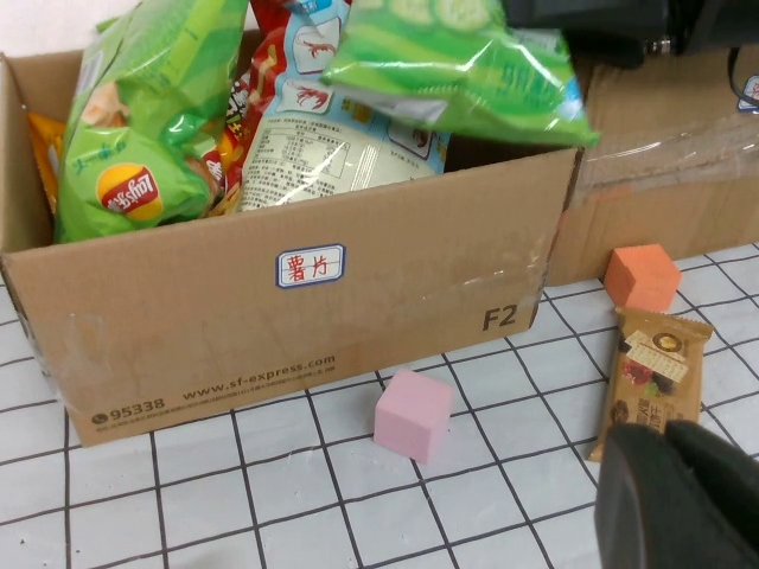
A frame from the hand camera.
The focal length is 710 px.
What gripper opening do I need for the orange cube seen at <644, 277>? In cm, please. 5.0
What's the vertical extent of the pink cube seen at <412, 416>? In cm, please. 3.7
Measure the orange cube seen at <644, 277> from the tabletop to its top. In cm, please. 3.7
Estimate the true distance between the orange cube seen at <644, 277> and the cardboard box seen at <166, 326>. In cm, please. 32.8
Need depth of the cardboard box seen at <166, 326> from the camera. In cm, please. 37.9
